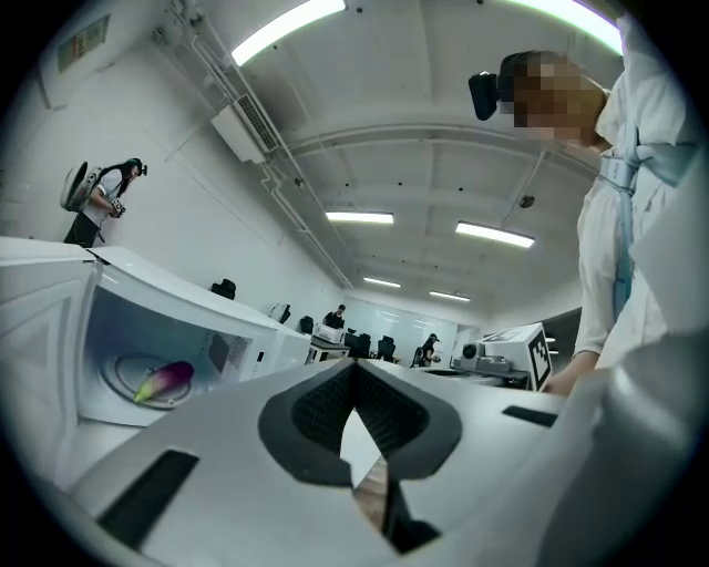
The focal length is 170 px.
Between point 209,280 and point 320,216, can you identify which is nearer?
point 209,280

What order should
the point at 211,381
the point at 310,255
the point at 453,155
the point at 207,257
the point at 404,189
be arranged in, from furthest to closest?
the point at 310,255
the point at 404,189
the point at 207,257
the point at 453,155
the point at 211,381

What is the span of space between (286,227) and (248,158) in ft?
5.565

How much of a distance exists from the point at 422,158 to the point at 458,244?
7.037 feet

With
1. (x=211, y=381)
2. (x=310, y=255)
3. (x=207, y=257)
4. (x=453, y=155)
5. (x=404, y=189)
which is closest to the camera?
(x=211, y=381)

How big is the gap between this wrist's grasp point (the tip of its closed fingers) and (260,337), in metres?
0.289

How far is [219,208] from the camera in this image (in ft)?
6.992

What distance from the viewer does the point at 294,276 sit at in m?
4.101

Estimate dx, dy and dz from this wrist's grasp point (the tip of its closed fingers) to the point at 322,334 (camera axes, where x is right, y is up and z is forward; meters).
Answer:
(-0.560, -0.895, 2.700)

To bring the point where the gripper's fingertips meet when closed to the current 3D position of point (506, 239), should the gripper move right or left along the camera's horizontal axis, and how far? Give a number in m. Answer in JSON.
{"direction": "right", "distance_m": 2.296}

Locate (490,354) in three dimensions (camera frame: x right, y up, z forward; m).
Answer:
(0.160, -0.088, 0.155)

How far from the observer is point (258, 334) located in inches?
11.91

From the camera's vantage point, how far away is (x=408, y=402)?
0.063 meters

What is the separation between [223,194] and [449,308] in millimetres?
6465

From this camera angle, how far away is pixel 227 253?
2456 mm

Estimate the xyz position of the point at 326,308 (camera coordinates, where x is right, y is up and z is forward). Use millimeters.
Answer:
(-973, -949, 5641)

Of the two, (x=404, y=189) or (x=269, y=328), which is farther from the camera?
(x=404, y=189)

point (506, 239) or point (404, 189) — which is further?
point (404, 189)

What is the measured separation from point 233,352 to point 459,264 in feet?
15.805

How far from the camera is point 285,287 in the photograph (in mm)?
3914

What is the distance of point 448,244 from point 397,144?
2.479m

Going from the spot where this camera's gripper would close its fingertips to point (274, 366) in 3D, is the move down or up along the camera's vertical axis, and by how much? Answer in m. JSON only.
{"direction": "down", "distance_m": 0.127}

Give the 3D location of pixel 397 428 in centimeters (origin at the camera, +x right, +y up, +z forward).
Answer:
(2.2, -7.5, 6.7)

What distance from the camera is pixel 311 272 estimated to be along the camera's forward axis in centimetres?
470.7

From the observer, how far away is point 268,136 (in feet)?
5.672

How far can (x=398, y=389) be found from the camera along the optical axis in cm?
7.2

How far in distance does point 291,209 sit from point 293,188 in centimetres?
50.1
